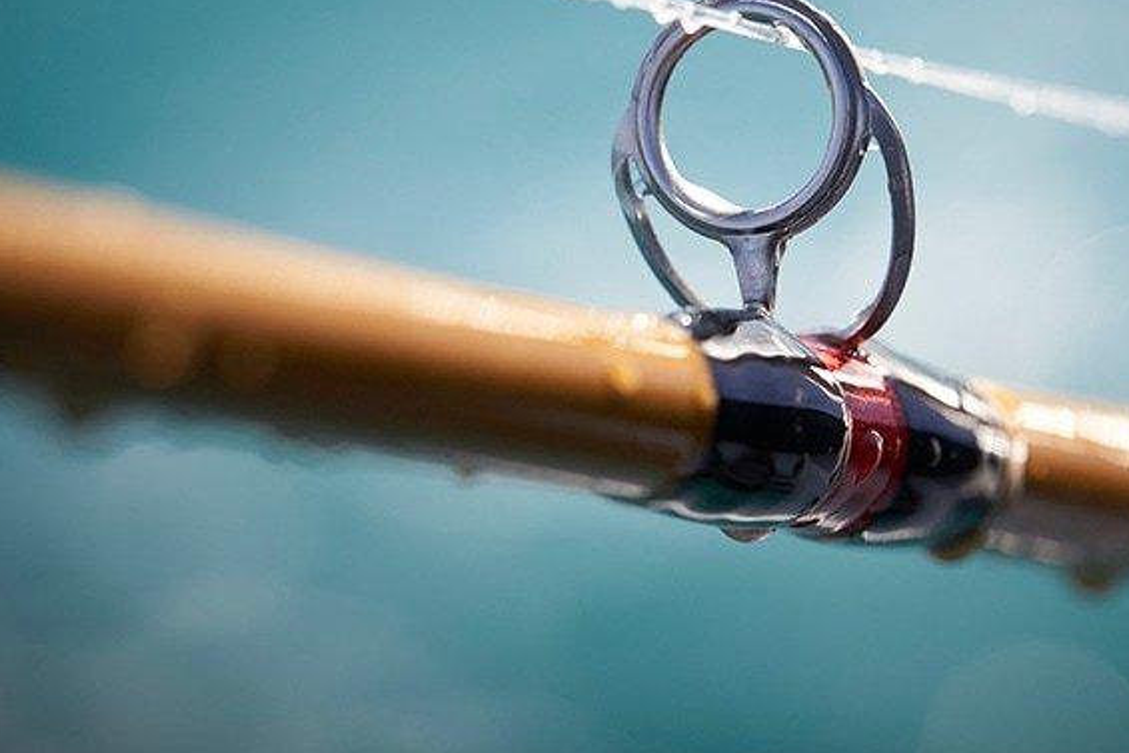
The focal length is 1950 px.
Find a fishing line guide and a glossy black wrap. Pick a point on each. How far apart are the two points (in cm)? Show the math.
Fishing line guide: pixel (790, 212), depth ≈ 8.6 cm
Glossy black wrap: pixel (762, 428), depth ≈ 7.9 cm
Difference across the image ≈ 0.9 cm
Depth difference = 8.6 - 7.9 = 0.7 cm
Distance = √(difference across the image² + depth difference²) = √(0.9² + 0.7²) = 1.1 cm
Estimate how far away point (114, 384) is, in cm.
6.4
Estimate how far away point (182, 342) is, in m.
0.07
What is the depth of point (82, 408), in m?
0.06
